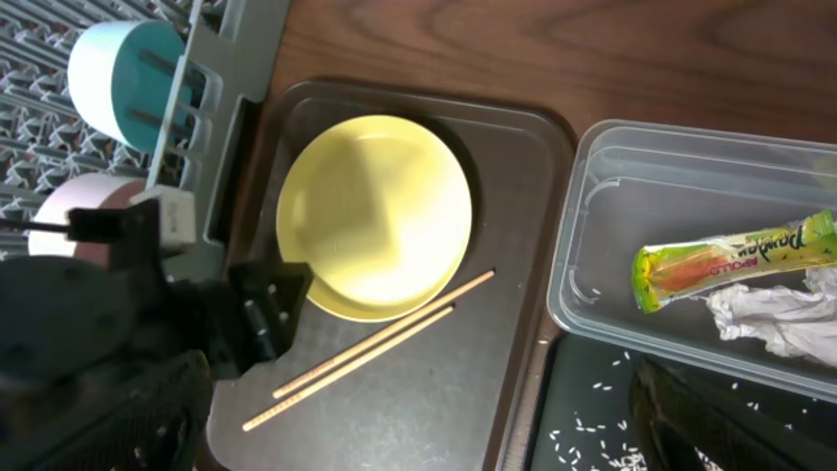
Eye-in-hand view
### How far should you strafe to line up with the yellow plate seen at (373,216)? Use meters. Round it. Count right as positive.
-0.04

### How far across, left or right, is the snack wrapper seen at (678,268) from the jaws? Use meters. Round it. Positive means right.
0.19

### Does the TCP fall short of the snack wrapper seen at (678,268) after 0.098 meters along its heading? Write 1 for yes and 0 for no.
1

### how far r the fingers from the chopstick seen at (411,318)
Use meters. Round it.
0.29

### How much reach is still needed along the approach axis to get level with the yellow plate seen at (373,216)? Use meters. Round it.
0.30

